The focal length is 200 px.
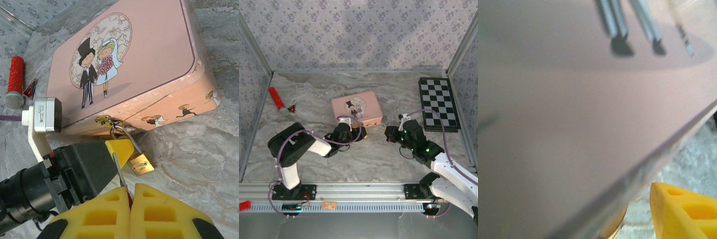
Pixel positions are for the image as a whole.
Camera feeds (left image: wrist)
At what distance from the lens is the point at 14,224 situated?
224mm

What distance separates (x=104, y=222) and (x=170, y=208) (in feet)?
0.08

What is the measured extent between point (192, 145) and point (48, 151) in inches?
6.69

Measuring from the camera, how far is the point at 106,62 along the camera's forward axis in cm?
25.8

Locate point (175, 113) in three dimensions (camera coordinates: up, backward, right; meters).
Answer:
(0.007, -0.239, 0.067)

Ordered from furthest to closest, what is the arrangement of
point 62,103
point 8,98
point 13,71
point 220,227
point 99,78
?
point 13,71
point 8,98
point 62,103
point 99,78
point 220,227

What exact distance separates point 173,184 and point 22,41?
0.83 metres

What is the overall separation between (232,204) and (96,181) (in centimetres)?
13.7

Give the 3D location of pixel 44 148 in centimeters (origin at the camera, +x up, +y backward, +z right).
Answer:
(-3.2, -23.3, -8.6)

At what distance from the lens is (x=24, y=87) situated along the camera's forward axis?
633mm

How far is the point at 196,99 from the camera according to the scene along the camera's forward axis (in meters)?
0.21

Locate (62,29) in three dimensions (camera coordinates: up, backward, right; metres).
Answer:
(0.272, -0.615, -0.173)

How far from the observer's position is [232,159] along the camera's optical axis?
0.674 feet

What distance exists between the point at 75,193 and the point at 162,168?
0.363 feet

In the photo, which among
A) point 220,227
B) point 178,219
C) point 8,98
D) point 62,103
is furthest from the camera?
point 8,98

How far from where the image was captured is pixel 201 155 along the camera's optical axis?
0.23 metres

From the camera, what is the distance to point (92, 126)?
0.868ft

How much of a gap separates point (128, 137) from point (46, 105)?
0.10 meters

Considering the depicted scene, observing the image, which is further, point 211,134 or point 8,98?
point 8,98

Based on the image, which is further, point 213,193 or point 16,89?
point 16,89

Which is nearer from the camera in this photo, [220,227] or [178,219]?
[178,219]

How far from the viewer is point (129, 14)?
0.850 feet

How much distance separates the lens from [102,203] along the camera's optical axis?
0.07 metres
